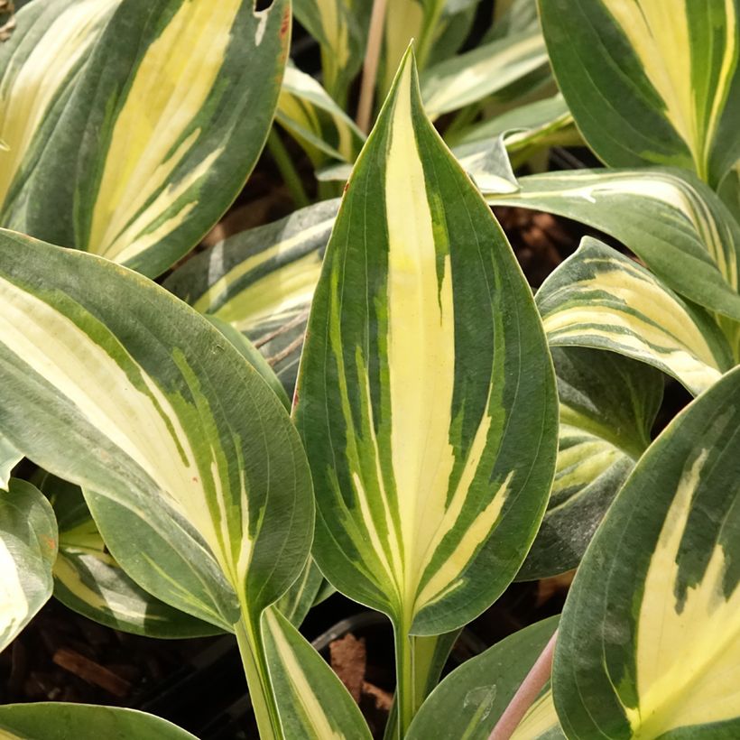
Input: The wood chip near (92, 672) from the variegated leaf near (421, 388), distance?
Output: about 0.146 meters
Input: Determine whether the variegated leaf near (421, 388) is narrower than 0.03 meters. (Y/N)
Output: N
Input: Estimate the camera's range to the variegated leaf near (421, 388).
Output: about 0.255 meters
